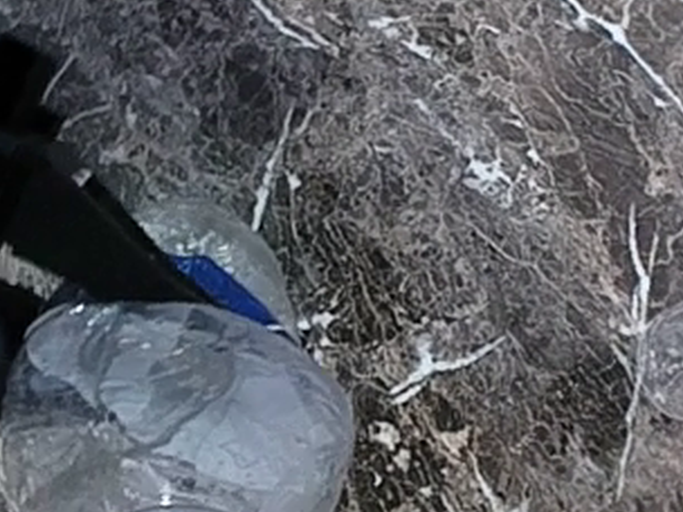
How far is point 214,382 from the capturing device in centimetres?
13.8

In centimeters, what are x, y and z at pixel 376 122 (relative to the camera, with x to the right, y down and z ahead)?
(2.1, -7.6, 44.0)

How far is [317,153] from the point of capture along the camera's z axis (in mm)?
428

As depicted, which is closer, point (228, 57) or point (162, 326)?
point (162, 326)

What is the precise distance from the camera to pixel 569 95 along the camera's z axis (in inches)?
18.52

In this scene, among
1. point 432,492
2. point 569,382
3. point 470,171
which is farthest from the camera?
point 470,171

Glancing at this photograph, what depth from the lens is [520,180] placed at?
1.447 feet

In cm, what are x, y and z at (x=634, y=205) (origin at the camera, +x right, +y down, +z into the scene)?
(17.9, -3.0, 44.7)

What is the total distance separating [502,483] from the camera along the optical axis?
1.230 feet

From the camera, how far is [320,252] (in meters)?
0.406

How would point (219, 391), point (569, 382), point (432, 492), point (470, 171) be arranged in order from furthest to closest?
point (470, 171) > point (569, 382) > point (432, 492) > point (219, 391)

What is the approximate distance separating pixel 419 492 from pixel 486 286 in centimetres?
11.5

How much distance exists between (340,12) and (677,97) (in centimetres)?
23.4

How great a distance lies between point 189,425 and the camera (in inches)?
5.15

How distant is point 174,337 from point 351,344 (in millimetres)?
249

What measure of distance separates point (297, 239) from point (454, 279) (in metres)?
0.087

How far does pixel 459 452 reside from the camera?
37.8 centimetres

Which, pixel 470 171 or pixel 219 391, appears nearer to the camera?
pixel 219 391

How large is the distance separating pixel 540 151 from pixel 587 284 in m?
0.084

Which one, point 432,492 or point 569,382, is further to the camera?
point 569,382

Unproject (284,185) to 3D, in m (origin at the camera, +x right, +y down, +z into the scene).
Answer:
(-0.031, -0.038, 0.418)

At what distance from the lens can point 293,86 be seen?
17.39 inches

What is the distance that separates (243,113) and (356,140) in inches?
2.58
